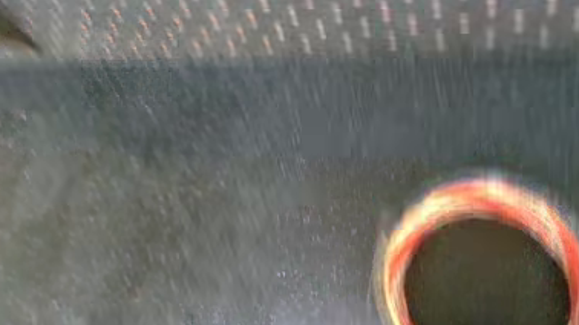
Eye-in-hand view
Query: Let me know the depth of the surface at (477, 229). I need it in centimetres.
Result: approximately 25.3 centimetres
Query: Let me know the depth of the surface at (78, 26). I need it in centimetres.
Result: approximately 35.0 centimetres
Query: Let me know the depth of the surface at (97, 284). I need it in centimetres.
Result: approximately 32.7 centimetres
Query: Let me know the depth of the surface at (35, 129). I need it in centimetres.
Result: approximately 39.3 centimetres
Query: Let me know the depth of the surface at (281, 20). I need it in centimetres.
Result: approximately 30.1 centimetres
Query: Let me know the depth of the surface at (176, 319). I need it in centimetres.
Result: approximately 29.8 centimetres
